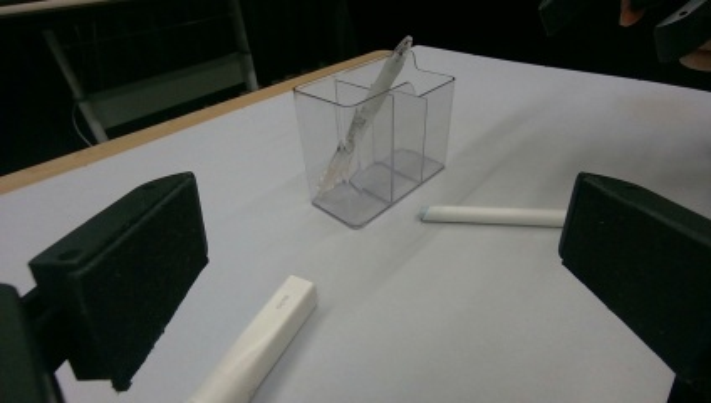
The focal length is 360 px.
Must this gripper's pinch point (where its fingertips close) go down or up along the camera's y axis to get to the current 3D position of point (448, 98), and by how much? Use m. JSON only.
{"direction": "up", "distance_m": 0.092}

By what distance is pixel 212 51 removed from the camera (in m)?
1.733

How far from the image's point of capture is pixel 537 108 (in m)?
0.458

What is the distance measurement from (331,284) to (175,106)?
169.3 centimetres

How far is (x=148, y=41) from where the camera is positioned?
1522 mm

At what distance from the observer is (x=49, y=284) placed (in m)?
0.052

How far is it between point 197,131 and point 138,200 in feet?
1.375

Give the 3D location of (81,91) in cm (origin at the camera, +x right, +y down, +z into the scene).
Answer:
(-101.2, -40.4, 133.6)

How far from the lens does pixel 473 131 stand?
414mm

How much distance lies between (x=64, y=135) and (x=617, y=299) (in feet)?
6.058

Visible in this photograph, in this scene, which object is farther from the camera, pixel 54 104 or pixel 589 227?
pixel 54 104

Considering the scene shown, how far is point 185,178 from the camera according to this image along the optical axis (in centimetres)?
8.2

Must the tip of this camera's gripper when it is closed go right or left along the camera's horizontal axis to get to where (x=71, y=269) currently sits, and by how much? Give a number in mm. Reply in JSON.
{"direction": "left", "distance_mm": 52}

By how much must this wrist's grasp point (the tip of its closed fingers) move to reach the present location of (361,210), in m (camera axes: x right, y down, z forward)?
(-0.005, 0.001, 0.170)

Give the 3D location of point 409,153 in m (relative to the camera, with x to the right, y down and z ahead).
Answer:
(0.046, -0.038, 0.295)

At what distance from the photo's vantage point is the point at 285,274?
0.835ft

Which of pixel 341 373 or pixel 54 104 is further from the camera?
pixel 54 104

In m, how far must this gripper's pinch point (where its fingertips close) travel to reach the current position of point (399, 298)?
0.133

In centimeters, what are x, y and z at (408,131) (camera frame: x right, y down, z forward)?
(4.2, -5.3, 28.0)

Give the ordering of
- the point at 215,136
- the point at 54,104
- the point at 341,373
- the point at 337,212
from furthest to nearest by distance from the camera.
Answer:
the point at 54,104 → the point at 215,136 → the point at 337,212 → the point at 341,373

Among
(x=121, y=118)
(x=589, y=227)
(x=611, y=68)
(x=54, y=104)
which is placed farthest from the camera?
(x=121, y=118)

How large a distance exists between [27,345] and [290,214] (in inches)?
10.51

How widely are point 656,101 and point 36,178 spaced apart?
2.494 ft

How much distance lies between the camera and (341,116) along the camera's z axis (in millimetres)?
236

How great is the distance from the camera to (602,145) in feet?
1.231

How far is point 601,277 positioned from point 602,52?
698 mm

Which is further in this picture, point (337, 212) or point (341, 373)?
point (337, 212)
